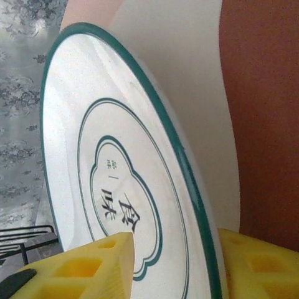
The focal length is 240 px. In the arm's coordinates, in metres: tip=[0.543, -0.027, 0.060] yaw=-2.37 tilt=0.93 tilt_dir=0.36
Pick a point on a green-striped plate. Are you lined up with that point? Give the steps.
Green-striped plate: pixel (113, 156)
Spot straight below the gripper: (212, 224)
Gap right in the picture ≈ -0.063 m
Gap up in the picture ≈ 0.026 m
Picture right, in the arm's axes = (cos(yaw), sin(yaw)) = (cos(-2.37), sin(-2.37)) = (-0.717, -0.697)
Picture up, in the arm's axes = (-sin(yaw), cos(yaw)) = (0.697, -0.717)
Move = gap right × picture right + gap up × picture up = -0.063 × (-0.717, -0.697) + 0.026 × (0.697, -0.717) = (0.063, 0.025) m
Goal = tip + move = (0.543, -0.027) + (0.063, 0.025) = (0.606, -0.002) m
Length of the move = √(0.063² + 0.025²) = 0.068 m
Lined up (within 0.02 m)? 0.068 ≥ 0.02, so no
